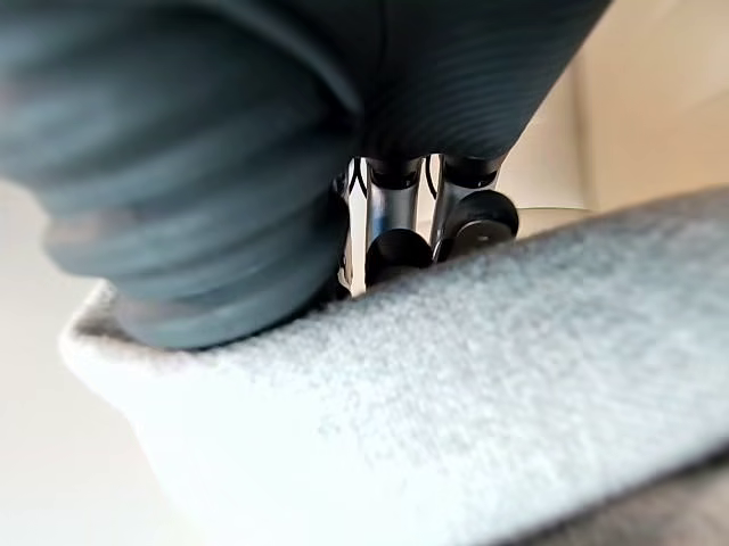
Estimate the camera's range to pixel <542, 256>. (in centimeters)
6.4
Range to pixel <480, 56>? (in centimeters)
5.6
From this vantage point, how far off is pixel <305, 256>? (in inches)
2.5
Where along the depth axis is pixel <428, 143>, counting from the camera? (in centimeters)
8.0
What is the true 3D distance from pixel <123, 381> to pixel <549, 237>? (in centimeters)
8.5
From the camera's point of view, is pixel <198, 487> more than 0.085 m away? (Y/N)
N.
